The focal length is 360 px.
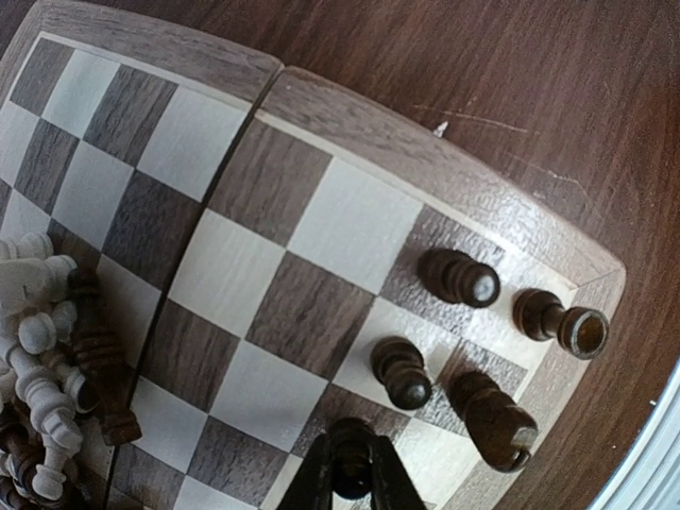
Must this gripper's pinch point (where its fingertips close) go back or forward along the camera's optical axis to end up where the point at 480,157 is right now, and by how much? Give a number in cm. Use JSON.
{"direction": "forward", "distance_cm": 3.4}

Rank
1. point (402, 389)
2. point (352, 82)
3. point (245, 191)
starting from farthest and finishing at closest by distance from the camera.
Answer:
1. point (352, 82)
2. point (245, 191)
3. point (402, 389)

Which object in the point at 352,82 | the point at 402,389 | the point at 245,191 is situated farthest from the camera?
the point at 352,82

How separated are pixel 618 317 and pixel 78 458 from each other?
24.9cm

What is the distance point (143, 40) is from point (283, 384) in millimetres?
129

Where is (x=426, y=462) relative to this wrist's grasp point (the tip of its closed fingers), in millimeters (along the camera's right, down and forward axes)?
(25, 16, 17)

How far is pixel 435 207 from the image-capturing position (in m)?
0.103

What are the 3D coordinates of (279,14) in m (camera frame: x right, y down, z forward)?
(-0.029, -0.104, 0.121)

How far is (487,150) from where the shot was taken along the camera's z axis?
127mm

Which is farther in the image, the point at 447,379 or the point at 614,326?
the point at 614,326

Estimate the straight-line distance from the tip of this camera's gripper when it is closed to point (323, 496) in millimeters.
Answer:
29

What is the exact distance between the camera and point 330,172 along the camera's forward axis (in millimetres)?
101

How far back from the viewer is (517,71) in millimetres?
125

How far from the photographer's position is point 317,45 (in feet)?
0.403

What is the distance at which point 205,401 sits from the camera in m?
0.105

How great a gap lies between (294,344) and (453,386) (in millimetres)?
52

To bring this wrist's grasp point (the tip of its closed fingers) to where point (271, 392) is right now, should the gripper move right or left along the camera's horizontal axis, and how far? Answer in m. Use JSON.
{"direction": "left", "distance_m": 0.026}

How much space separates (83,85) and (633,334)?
26.2 cm

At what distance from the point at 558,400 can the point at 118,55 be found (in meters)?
0.204

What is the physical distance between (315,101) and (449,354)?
8.8 cm

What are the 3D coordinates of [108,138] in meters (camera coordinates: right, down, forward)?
(-0.083, -0.043, 0.098)

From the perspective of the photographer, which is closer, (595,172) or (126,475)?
(126,475)

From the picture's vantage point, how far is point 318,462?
0.248ft

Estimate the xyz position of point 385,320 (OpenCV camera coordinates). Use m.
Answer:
(0.010, 0.016, 0.105)

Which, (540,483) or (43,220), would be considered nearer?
(43,220)

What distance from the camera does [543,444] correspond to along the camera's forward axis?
138 mm

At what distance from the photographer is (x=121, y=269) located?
10.1 cm
